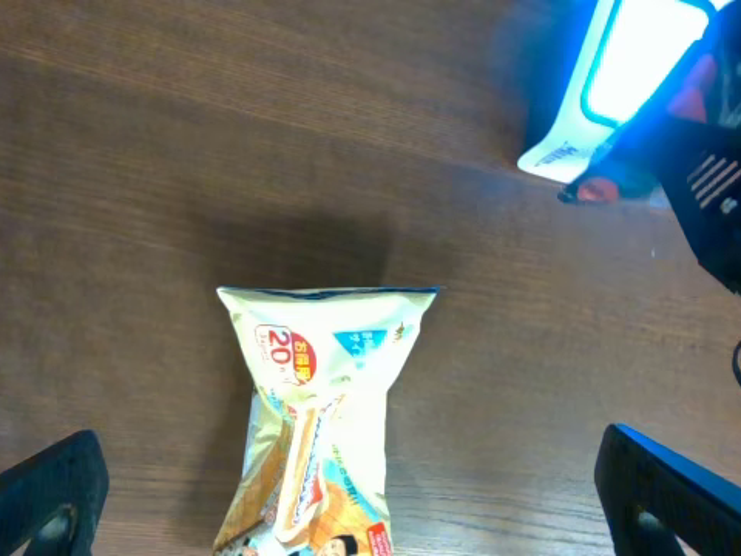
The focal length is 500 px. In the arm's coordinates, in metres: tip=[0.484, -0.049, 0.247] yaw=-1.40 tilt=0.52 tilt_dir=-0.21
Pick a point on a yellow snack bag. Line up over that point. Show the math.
Yellow snack bag: at (328, 339)
Spot straight below the gripper: (283, 348)
Offset right in the image: about 0.025 m
Offset up in the image: about 0.005 m
Image right, in the arm's axes = (cos(yaw), sin(yaw)) = (cos(-1.40), sin(-1.40)) = (0.170, -0.985)
Image up, in the arm's axes = (-sin(yaw), cos(yaw)) = (0.985, 0.170)
Move = offset right * image right + offset up * image up = 0.025 * (0.170, -0.985) + 0.005 * (0.985, 0.170) = (0.009, -0.024) m
New position = tip + move = (0.484, -0.049) + (0.009, -0.024) = (0.493, -0.073) m
Distance to move = sqrt(0.009^2 + (-0.024)^2) = 0.026 m
Lined up before the move (within 0.02 m)? 0.026 >= 0.02, so no
